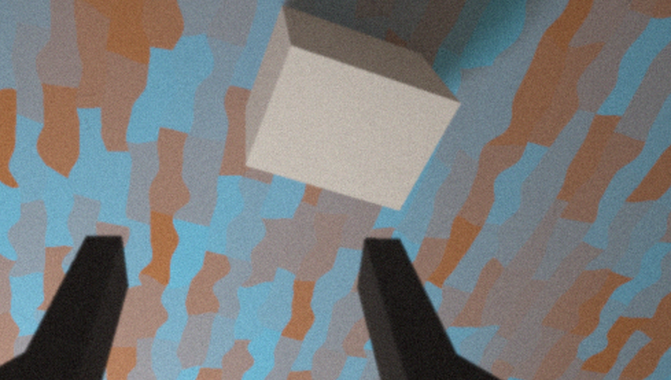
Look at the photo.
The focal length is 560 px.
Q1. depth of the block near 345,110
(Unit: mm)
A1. approximately 163 mm

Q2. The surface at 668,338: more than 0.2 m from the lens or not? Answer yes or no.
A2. yes

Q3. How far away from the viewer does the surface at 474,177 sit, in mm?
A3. approximately 237 mm

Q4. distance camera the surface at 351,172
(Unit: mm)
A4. approximately 174 mm

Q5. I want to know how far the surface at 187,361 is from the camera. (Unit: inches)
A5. approximately 10.7 in

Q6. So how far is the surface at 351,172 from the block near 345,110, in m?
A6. approximately 0.021 m

